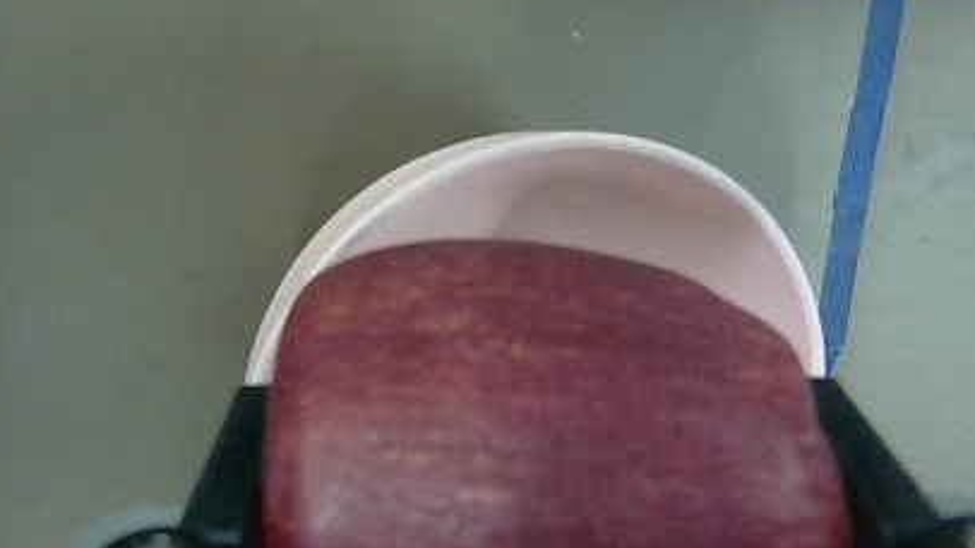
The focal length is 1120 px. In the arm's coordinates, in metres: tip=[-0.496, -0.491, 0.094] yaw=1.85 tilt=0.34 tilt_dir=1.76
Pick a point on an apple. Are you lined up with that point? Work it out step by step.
Apple: pixel (555, 496)
Where the gripper would land: (535, 439)
Gap right in the picture ≈ -0.014 m
Gap up in the picture ≈ 0.014 m, after correcting for the viewing angle (in raw pixels, the point is below the landing spot)
Picture right, in the arm's axes = (cos(yaw), sin(yaw)) = (cos(1.85), sin(1.85)) = (-0.276, 0.961)
Picture up, in the arm's axes = (-sin(yaw), cos(yaw)) = (-0.961, -0.276)
Move = gap right · picture right + gap up · picture up = -0.014 · (-0.276, 0.961) + 0.014 · (-0.961, -0.276) = (-0.010, -0.017) m
Target = tip + move = (-0.496, -0.491) + (-0.010, -0.017) = (-0.506, -0.508) m
Distance to move = √((-0.010)² + (-0.017)²) = 0.01972 m
Lined up (within 0.02 m)? 0.01972 < 0.02, so yes
